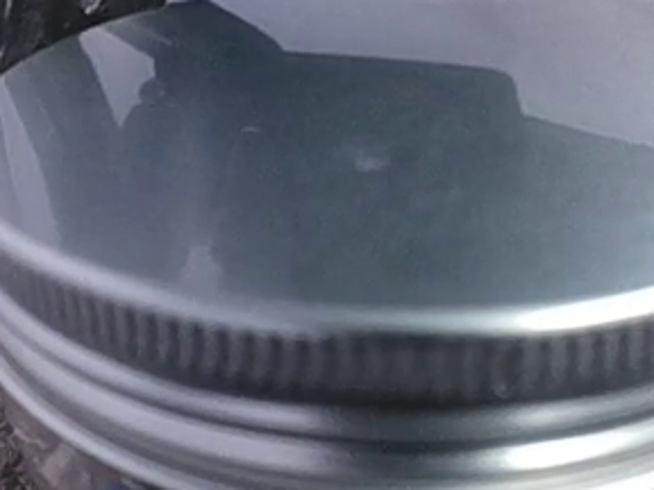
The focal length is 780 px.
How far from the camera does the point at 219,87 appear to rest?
69 mm

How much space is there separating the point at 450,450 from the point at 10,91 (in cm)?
5.4

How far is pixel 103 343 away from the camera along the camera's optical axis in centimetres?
4.6

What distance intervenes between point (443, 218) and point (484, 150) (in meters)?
0.010

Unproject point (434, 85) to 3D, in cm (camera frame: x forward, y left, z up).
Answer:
(6.7, -0.9, 1.4)

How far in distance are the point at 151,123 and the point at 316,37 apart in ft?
0.083

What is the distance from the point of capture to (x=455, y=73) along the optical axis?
0.069 m

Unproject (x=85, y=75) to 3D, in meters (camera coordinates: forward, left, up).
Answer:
(0.073, 0.024, 0.016)

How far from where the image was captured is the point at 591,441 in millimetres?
42

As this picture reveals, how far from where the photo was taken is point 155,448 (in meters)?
0.047

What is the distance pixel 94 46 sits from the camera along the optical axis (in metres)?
0.081

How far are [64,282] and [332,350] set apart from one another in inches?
0.67

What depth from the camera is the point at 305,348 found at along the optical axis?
40 millimetres

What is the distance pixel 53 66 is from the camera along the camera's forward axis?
7.6 centimetres

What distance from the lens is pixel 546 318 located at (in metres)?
0.039

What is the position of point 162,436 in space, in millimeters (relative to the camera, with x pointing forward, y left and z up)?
(46, 10, -12)

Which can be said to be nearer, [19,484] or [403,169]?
[403,169]

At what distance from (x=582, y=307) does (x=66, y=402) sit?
0.108 feet

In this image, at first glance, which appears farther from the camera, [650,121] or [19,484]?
[19,484]
